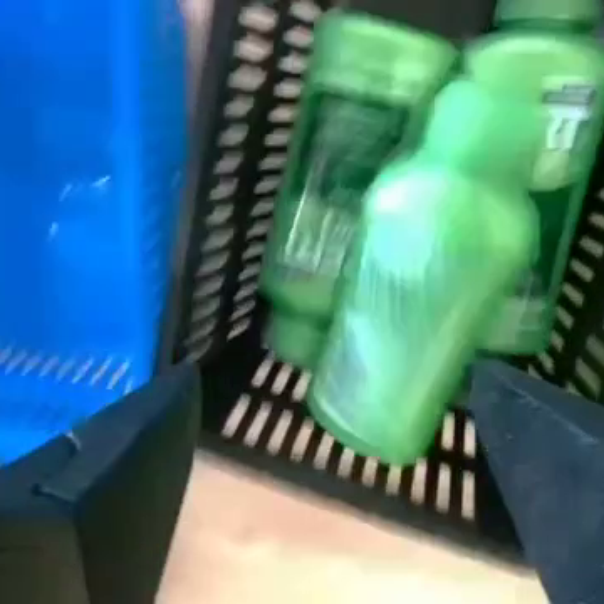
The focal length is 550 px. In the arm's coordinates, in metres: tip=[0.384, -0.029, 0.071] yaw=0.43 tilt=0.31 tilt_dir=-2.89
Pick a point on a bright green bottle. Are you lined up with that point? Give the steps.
Bright green bottle: at (443, 252)
Where the gripper would land: (378, 346)
Gap right in the image ~ 0.013 m
Gap up in the image ~ 0.025 m
Image right, in the arm's axes = (cos(yaw), sin(yaw)) = (cos(0.43), sin(0.43)) = (0.909, 0.417)
Image up, in the arm's axes = (-sin(yaw), cos(yaw)) = (-0.417, 0.909)
Move = gap right * image right + gap up * image up = 0.013 * (0.909, 0.417) + 0.025 * (-0.417, 0.909) = (0.001, 0.028) m
Goal = tip + move = (0.384, -0.029) + (0.001, 0.028) = (0.385, -0.001) m
Length of the move = sqrt(0.001**2 + 0.028**2) = 0.028 m
Lined up (within 0.02 m)? 0.028 >= 0.02, so no
